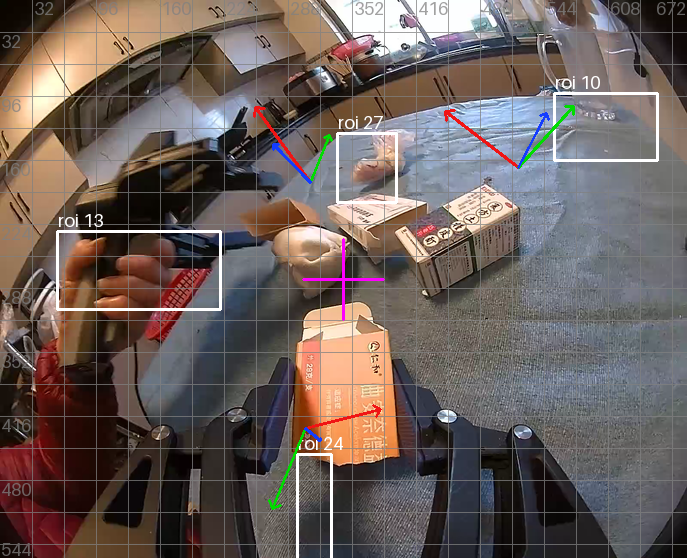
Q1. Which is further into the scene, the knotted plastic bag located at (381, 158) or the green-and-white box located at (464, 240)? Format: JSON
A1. {"answer": "knotted plastic bag"}

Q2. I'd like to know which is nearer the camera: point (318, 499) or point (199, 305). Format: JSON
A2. {"answer": "point (318, 499)"}

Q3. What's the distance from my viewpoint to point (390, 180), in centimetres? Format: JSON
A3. {"answer_cm": 29.3}

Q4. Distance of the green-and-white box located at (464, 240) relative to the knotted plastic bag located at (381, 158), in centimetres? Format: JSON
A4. {"answer_cm": 20.4}

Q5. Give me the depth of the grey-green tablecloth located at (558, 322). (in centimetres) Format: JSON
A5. {"answer_cm": 10.6}

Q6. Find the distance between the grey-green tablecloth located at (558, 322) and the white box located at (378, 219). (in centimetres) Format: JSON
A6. {"answer_cm": 13.5}

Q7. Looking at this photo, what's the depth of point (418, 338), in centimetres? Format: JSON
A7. {"answer_cm": 14.9}

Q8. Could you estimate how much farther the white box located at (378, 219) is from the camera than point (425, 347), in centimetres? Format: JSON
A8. {"answer_cm": 3.5}

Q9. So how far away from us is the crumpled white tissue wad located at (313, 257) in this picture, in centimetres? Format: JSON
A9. {"answer_cm": 18.3}

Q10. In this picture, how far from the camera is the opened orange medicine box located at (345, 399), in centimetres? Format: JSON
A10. {"answer_cm": 10.4}

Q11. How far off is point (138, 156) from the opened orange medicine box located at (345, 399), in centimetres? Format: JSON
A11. {"answer_cm": 23.8}

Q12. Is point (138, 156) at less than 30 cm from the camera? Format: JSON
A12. {"answer": true}

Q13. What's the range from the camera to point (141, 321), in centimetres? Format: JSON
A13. {"answer_cm": 15.5}

